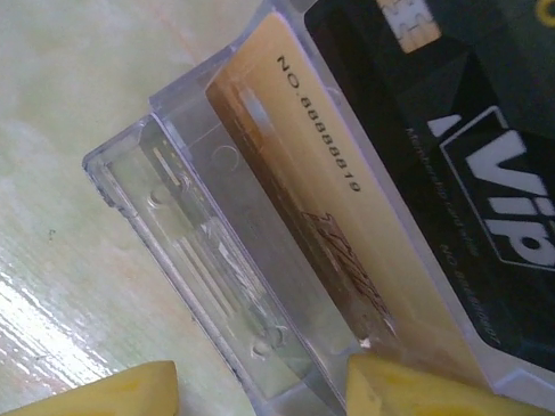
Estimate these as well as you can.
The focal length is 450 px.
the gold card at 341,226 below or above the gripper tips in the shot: Above.
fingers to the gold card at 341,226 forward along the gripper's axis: 8 millimeters.
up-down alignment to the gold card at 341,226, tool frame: Up 32 millimeters.
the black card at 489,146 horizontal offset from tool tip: Right 34 millimeters.
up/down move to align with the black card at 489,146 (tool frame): Up 52 millimeters.
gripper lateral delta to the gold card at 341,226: Right 16 millimeters.
